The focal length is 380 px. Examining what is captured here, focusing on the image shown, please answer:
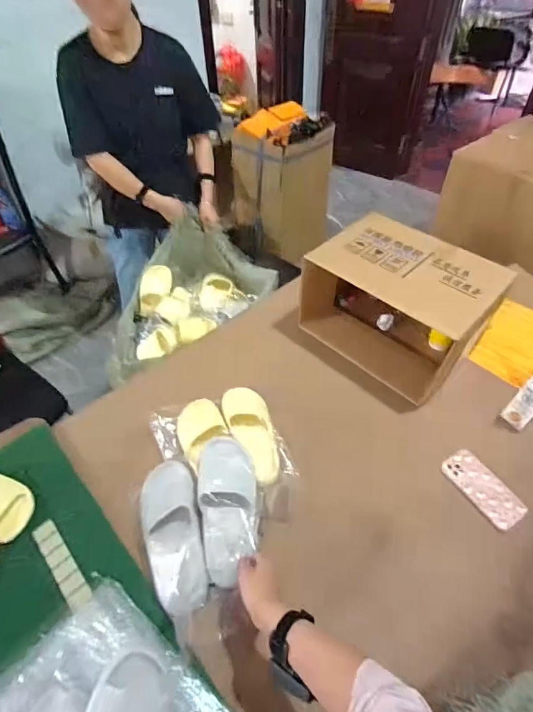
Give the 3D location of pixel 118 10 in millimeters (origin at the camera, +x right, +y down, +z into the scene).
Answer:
(-359, -840, 952)

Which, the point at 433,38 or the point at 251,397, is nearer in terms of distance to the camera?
the point at 251,397

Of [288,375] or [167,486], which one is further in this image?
[288,375]

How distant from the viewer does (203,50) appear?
2088mm

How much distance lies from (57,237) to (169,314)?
121.3cm

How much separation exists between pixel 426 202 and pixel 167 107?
174.6 centimetres

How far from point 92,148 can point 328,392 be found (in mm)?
1004

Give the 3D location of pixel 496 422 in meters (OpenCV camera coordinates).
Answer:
(0.537, 0.156, 0.879)

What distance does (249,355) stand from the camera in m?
1.156

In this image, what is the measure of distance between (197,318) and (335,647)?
88.1cm

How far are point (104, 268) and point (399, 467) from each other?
1743 millimetres

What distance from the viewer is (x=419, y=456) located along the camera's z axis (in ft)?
3.313

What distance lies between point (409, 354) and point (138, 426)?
0.726 m

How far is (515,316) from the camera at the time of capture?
3.421 feet

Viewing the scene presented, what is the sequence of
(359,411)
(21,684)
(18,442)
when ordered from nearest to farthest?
(21,684), (18,442), (359,411)

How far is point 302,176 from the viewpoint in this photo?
1.963 meters

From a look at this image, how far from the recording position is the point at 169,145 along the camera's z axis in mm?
1264

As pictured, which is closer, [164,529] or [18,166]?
[164,529]

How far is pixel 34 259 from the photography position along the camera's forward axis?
77.45 inches

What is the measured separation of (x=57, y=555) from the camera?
2.297ft

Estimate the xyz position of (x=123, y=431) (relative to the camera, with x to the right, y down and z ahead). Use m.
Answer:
(-0.359, 0.191, 0.976)

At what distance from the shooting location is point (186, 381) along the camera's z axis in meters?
1.097

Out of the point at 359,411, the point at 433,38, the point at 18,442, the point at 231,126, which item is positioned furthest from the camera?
the point at 433,38
